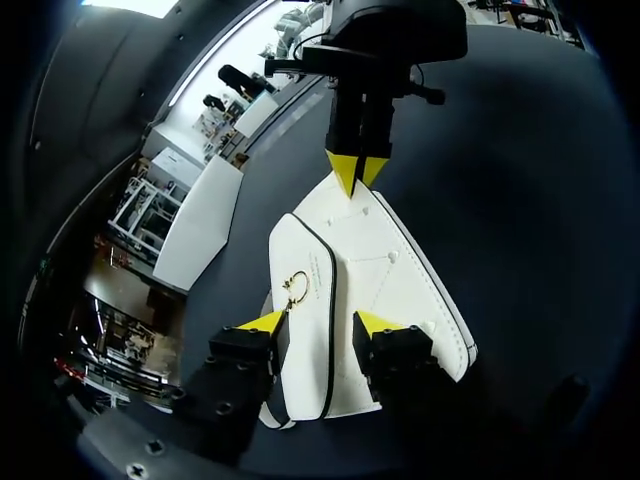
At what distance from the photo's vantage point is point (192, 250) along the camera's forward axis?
508mm

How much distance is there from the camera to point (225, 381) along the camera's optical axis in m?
0.056

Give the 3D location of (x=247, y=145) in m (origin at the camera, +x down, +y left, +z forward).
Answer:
(-0.592, 0.458, 1.201)

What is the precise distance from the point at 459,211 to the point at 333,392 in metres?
0.174

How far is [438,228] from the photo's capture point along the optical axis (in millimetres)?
166

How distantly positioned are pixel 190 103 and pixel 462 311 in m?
6.239

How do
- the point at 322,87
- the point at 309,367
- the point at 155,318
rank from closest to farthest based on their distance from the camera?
the point at 309,367
the point at 322,87
the point at 155,318

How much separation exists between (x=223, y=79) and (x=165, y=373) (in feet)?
19.131

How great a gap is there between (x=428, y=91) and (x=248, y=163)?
2.738 ft

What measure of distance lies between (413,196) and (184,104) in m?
6.209

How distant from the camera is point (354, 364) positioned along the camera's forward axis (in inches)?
4.41

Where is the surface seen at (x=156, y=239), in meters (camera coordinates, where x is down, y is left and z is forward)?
(0.015, 2.602, 2.651)

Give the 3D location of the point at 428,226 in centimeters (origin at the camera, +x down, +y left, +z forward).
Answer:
(-1.1, -9.9, 17.4)

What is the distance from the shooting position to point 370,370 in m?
0.073

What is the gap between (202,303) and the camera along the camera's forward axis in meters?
0.472

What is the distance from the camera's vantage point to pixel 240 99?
414.5cm

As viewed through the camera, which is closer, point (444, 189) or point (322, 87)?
point (444, 189)

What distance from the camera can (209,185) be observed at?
0.571 metres

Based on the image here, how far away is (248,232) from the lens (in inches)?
17.57

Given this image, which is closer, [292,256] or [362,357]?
[362,357]

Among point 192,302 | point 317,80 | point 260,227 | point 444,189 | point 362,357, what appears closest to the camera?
point 362,357

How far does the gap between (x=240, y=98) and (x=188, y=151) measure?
6.230 feet

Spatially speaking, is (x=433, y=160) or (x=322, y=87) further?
(x=322, y=87)
